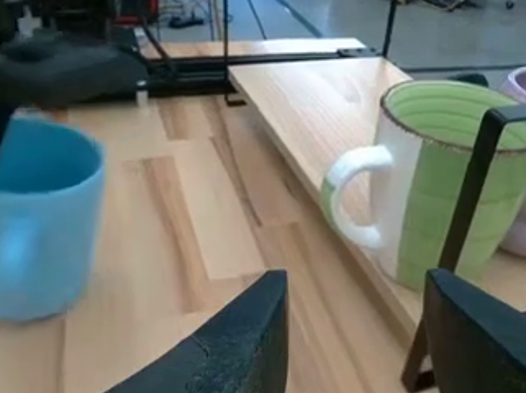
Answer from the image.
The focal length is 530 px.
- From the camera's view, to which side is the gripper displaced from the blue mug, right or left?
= right
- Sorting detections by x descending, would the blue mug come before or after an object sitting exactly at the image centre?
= after
